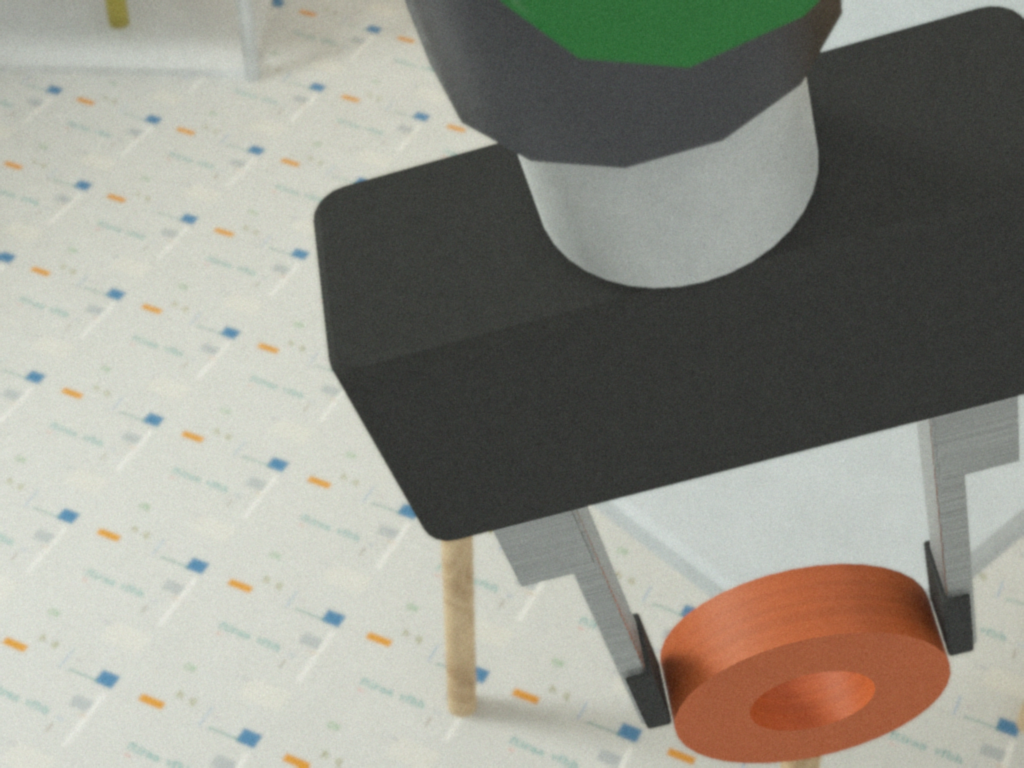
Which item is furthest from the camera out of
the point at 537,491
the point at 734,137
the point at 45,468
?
the point at 45,468

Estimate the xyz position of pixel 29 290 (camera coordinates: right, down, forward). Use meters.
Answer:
(-0.575, -0.111, 2.191)

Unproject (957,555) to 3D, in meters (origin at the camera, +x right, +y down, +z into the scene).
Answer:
(0.101, 0.039, 0.415)

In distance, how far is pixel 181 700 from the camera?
1753mm

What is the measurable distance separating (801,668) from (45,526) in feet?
5.163

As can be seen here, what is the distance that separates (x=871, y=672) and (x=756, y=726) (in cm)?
3.5

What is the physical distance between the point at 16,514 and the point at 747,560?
0.946 m

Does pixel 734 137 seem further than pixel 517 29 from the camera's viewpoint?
Yes

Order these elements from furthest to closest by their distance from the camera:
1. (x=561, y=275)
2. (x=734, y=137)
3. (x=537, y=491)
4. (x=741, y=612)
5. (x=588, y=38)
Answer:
(x=741, y=612)
(x=537, y=491)
(x=561, y=275)
(x=734, y=137)
(x=588, y=38)

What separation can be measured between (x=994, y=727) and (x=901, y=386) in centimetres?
148.7

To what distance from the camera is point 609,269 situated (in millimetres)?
295

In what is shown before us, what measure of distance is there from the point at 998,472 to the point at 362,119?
130.8 cm

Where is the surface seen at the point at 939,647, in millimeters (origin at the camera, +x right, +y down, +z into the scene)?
(105, 64, 450)

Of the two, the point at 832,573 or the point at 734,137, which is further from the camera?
the point at 832,573

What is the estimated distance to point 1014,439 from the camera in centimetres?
37.6

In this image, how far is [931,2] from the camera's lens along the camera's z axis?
1.403m

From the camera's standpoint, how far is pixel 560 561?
15.29 inches

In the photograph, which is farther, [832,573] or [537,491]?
[832,573]

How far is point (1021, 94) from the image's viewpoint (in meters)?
0.303

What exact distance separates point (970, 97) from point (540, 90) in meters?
0.092

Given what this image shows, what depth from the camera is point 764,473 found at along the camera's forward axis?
1334 mm

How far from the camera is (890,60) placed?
31.4cm

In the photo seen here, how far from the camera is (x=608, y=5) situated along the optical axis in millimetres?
203
